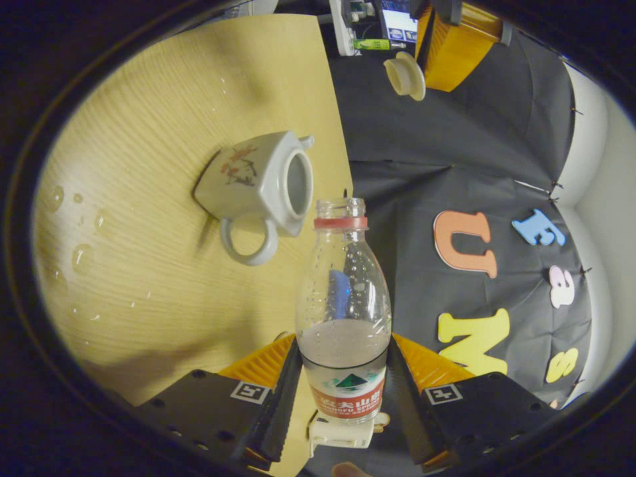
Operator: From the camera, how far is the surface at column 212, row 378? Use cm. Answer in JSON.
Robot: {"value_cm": 6.9}
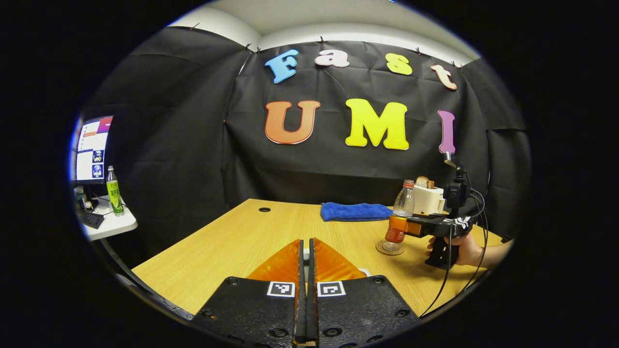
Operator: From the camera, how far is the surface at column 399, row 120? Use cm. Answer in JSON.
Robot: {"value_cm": 67.6}
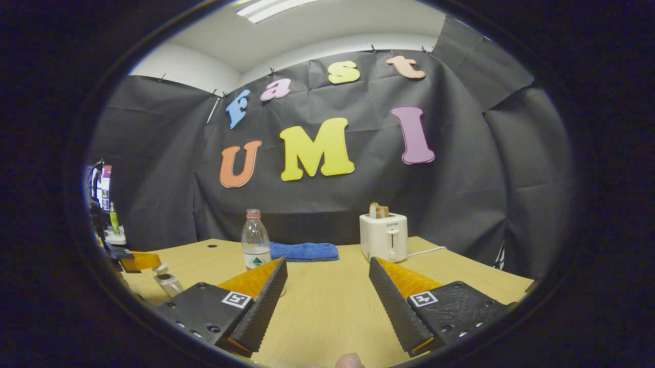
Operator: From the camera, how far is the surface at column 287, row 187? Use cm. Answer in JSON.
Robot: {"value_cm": 80.2}
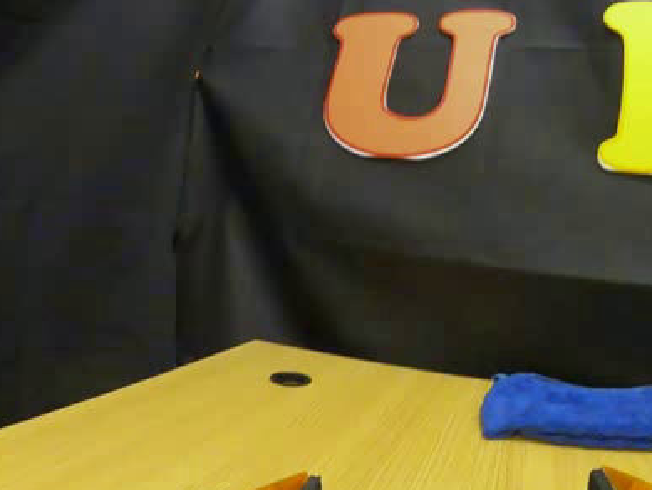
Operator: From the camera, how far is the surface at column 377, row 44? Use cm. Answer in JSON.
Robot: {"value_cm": 85.8}
